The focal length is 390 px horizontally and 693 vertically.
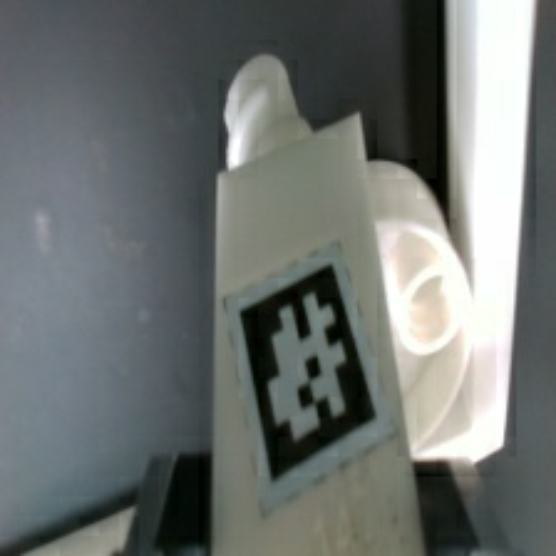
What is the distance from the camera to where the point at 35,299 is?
0.678ft

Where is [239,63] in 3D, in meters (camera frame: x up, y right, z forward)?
(0.052, -0.019, 0.173)

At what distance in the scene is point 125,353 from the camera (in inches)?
8.86

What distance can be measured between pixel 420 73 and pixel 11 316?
0.721 ft

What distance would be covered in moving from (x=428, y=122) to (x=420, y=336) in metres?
0.059

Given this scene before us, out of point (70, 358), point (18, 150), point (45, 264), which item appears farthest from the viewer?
point (70, 358)

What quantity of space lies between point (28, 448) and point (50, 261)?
8.7cm

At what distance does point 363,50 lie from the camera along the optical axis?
17.6 centimetres

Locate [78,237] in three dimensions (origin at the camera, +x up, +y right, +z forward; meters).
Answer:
(0.010, -0.102, 0.196)

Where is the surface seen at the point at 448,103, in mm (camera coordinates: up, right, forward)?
(45, 78, 186)

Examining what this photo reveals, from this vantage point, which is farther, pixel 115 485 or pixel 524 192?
pixel 115 485

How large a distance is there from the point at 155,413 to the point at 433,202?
0.573 feet

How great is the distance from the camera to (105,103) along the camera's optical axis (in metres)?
0.174

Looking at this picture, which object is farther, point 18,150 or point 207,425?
point 207,425

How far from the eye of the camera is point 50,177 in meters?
0.184

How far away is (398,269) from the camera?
0.604 feet

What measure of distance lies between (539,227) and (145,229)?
0.700 ft

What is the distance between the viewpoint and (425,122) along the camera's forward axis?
7.51 inches

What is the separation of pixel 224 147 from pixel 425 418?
0.147m

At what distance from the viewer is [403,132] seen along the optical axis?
0.629 ft

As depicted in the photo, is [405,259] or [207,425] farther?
[207,425]

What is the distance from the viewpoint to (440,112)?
190mm

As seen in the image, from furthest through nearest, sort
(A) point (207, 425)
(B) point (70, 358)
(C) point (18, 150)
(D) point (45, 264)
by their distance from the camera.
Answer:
(A) point (207, 425)
(B) point (70, 358)
(D) point (45, 264)
(C) point (18, 150)
